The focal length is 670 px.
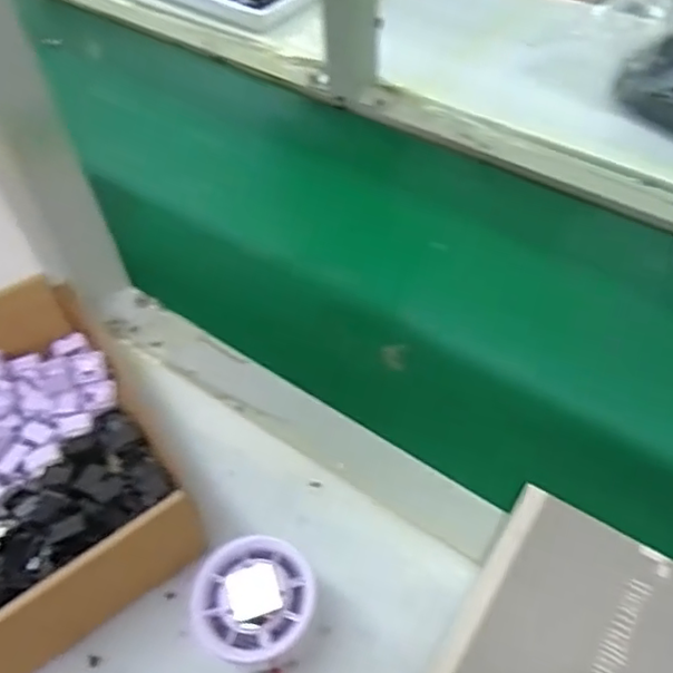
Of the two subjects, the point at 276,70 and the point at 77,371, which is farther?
the point at 276,70

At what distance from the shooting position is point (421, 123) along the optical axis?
0.66 m

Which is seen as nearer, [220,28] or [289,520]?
[289,520]

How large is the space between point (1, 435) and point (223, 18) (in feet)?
1.96

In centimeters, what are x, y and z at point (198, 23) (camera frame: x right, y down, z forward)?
(-17.1, -39.0, 83.6)

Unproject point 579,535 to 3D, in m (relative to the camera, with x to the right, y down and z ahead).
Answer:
(0.139, 0.113, 0.382)

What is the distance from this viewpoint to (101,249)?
1.670 feet

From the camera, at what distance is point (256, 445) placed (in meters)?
0.44

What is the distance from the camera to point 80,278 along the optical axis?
0.50 m

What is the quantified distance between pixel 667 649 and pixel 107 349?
377 millimetres

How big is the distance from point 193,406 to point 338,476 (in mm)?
109

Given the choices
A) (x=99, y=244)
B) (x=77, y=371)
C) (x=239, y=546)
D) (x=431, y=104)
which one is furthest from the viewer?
(x=431, y=104)

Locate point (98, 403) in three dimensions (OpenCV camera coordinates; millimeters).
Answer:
(-156, 44, 453)

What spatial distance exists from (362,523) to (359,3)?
494 millimetres

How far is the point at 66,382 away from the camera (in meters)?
0.45

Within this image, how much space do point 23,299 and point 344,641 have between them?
0.29 meters

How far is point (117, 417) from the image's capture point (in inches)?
17.57

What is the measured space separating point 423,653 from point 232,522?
12.8 cm

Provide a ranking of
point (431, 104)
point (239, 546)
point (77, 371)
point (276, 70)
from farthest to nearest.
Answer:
point (276, 70), point (431, 104), point (77, 371), point (239, 546)

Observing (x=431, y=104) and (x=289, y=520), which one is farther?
(x=431, y=104)

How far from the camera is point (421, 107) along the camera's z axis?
682mm

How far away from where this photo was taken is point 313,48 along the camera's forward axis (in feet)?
2.64

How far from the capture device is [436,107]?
679 millimetres
